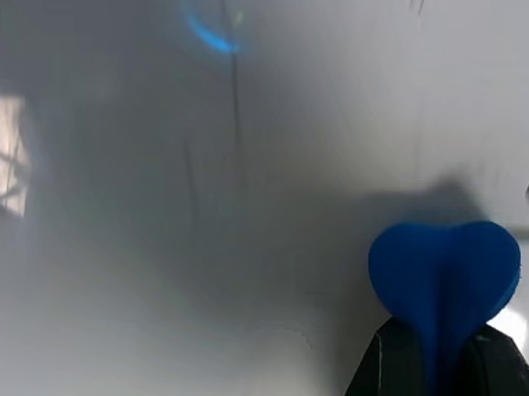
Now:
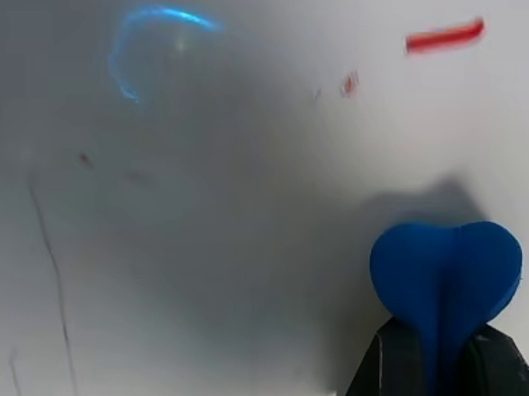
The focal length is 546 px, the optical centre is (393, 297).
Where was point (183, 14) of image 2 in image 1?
out of view
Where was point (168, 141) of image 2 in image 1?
out of view
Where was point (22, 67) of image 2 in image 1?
out of view
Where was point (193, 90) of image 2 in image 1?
out of view
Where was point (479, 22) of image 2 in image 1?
out of view
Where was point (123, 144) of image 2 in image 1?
out of view
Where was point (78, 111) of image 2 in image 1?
out of view
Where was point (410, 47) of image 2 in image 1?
out of view
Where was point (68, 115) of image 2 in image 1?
out of view
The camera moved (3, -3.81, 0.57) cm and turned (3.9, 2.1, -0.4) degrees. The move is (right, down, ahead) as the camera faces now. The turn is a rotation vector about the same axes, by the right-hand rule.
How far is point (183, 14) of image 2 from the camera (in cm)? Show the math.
Match in image 1: out of view, so can't triangulate
Depth by eye ≈ 10.4 cm
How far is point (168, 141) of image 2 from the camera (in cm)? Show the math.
Match in image 1: out of view, so can't triangulate
Depth by eye ≈ 11.0 cm
